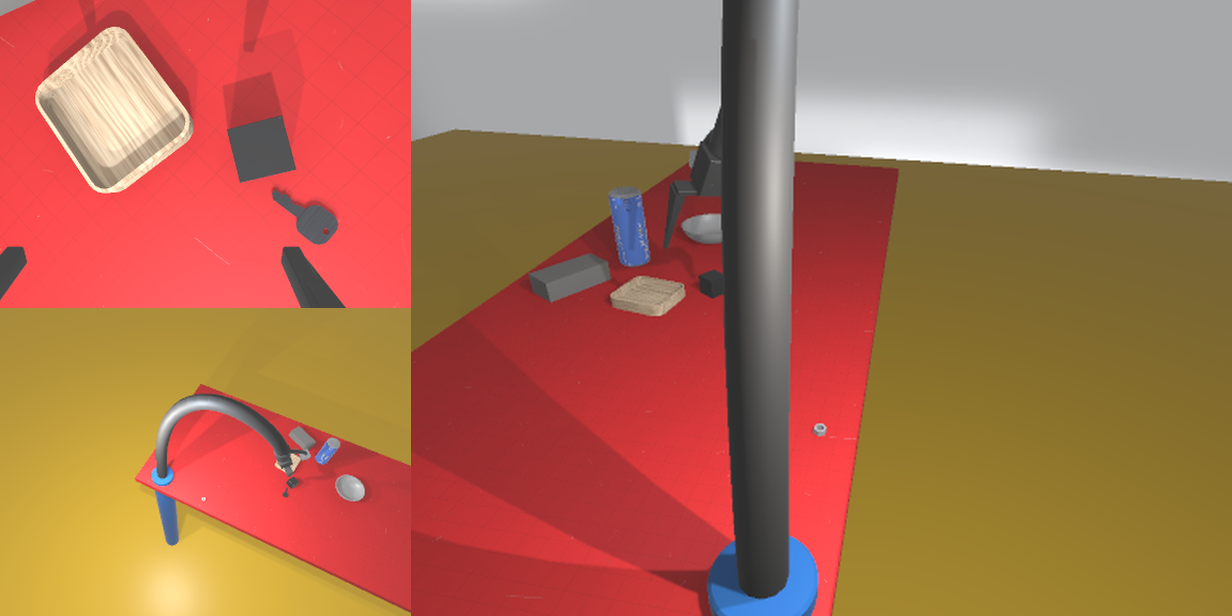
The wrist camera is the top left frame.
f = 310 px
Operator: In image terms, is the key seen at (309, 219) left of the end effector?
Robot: No
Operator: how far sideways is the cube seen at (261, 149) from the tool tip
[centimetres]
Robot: right: 5.4
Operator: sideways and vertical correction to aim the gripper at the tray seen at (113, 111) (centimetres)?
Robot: left: 4.1 and up: 2.0
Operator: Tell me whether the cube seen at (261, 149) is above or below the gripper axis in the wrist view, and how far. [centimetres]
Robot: up: 1.0
